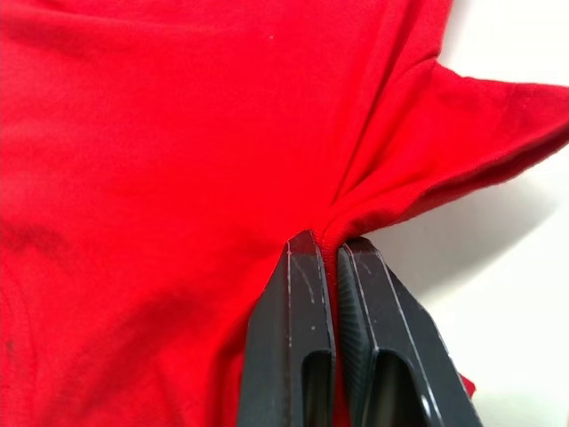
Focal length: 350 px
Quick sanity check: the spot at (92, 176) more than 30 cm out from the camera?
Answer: nope
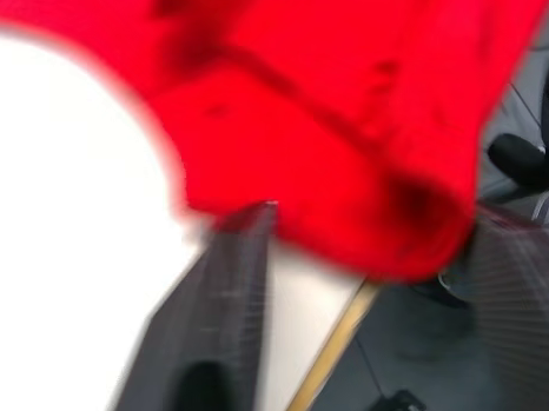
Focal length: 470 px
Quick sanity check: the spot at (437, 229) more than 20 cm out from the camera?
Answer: nope
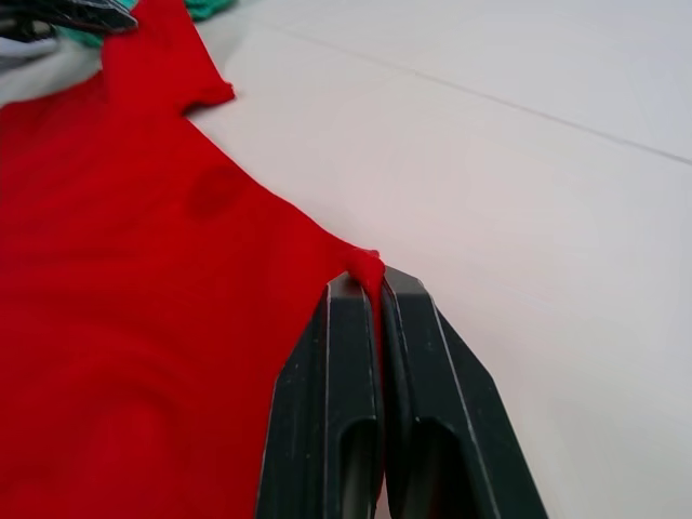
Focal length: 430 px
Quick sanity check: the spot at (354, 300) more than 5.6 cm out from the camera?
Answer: yep
